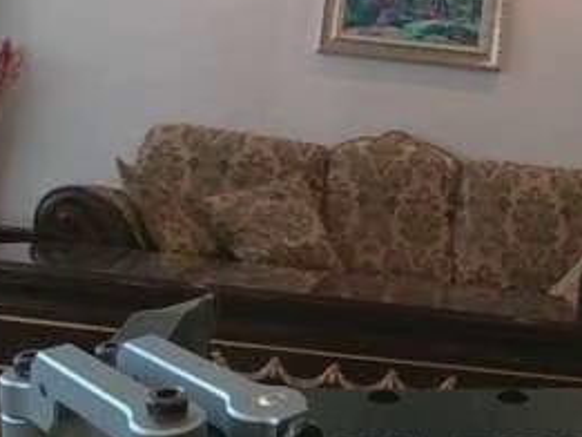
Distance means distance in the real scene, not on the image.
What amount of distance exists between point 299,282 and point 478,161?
1695 mm

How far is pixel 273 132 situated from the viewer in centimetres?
361.5

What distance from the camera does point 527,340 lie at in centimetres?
153.7

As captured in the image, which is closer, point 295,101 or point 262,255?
point 262,255

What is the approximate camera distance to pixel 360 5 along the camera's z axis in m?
3.579

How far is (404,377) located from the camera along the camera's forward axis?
5.189 feet

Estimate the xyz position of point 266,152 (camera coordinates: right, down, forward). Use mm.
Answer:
(-88, -254, 3341)

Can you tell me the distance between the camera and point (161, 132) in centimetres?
340.3

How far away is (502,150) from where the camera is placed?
3.510 metres

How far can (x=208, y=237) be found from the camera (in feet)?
10.038

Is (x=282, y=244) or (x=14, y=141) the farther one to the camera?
(x=14, y=141)

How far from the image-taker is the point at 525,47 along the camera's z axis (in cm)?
350.7

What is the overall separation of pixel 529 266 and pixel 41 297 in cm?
199.1

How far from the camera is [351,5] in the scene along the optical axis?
11.757 ft

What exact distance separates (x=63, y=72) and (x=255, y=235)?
1.255 meters

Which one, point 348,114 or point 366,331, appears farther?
point 348,114

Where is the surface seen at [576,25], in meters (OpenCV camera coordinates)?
(1.192, -0.803, 3.484)

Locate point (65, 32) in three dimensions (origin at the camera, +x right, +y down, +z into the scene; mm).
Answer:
(-942, -789, 3714)

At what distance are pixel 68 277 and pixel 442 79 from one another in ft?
7.470

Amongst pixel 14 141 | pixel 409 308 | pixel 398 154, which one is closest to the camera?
pixel 409 308

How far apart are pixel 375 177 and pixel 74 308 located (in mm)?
1832

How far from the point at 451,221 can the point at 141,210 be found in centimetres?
114.0

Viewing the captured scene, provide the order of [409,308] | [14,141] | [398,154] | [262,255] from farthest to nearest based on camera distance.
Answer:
[14,141], [398,154], [262,255], [409,308]
